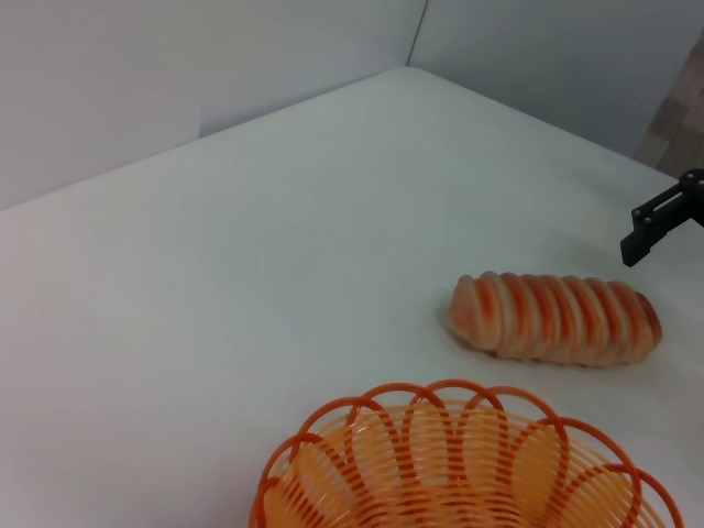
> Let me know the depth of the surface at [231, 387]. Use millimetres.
about 335 millimetres
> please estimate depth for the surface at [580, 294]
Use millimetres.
about 397 millimetres
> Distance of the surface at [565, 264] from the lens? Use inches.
about 20.2 inches
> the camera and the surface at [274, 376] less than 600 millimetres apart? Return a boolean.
true
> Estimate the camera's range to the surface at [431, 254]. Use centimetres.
about 48.1 centimetres
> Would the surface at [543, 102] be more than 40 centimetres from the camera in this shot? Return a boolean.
true
